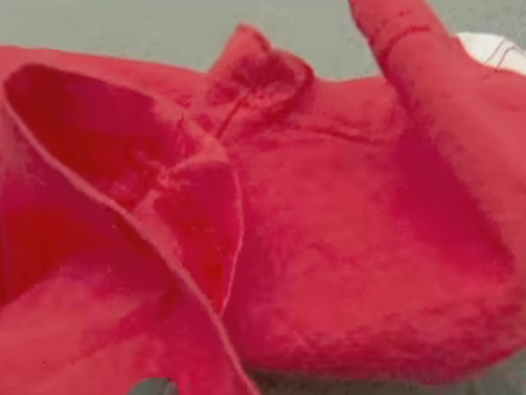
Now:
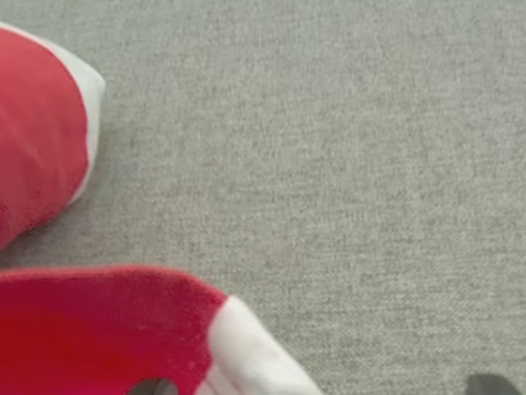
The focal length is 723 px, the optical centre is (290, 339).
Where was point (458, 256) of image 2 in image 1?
out of view
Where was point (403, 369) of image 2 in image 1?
out of view
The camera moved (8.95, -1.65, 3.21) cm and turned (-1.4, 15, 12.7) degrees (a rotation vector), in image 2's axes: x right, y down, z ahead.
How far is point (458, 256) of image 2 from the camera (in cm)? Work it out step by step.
Same point in image 1: out of view, so can't triangulate
Depth ≈ 16.6 cm
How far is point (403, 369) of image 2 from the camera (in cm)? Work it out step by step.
Same point in image 1: out of view, so can't triangulate
Depth ≈ 14.9 cm
